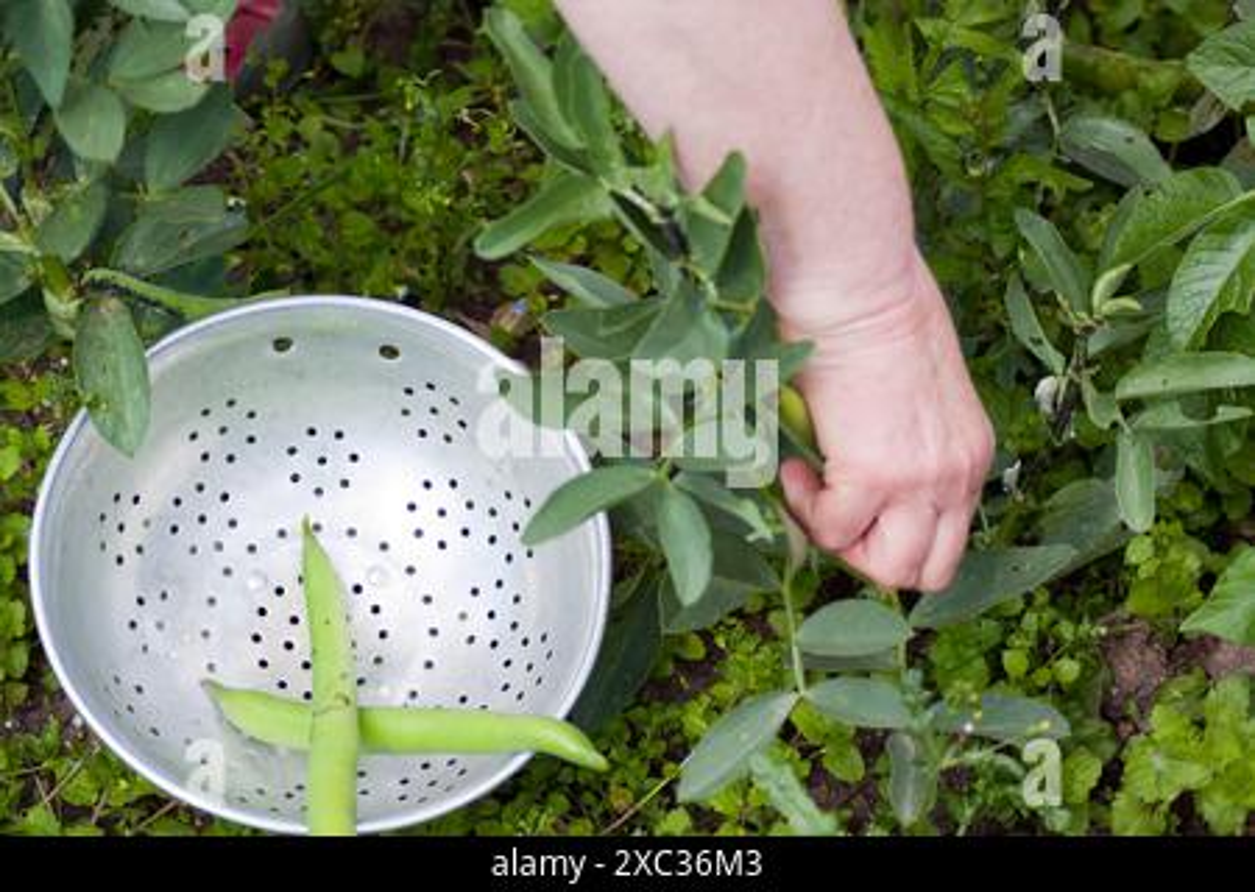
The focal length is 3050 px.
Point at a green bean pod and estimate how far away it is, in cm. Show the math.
Location: (411, 728)
Endpoints: (218, 706), (592, 745)
Size in pixels = √((592 − 218)² + (745 − 706)²) = 376 px
True size ≈ 14.8 cm
Distance = focal length × true size ÷ size in pixels = 3050 × 14.8 ÷ 376 = 120.1 cm
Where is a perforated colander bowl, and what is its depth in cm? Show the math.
Location: (238, 556)
Endpoints: (32, 583), (601, 528)
Size in pixels = √((601 − 32)² + (583 − 528)²) = 572 px
True size ≈ 24.2 cm
Distance = focal length × true size ÷ size in pixels = 3050 × 24.2 ÷ 572 = 129.0 cm
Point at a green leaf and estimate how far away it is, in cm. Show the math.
Location: (991, 583)
Endpoints: (913, 620), (1069, 547)
Size in pixels = √((1069 − 913)² + (620 − 547)²) = 172 px
True size ≈ 6.6 cm
Distance = focal length × true size ÷ size in pixels = 3050 × 6.6 ÷ 172 = 117.0 cm
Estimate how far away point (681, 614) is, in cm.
117.5
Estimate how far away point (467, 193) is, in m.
1.400
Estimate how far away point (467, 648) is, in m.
1.288
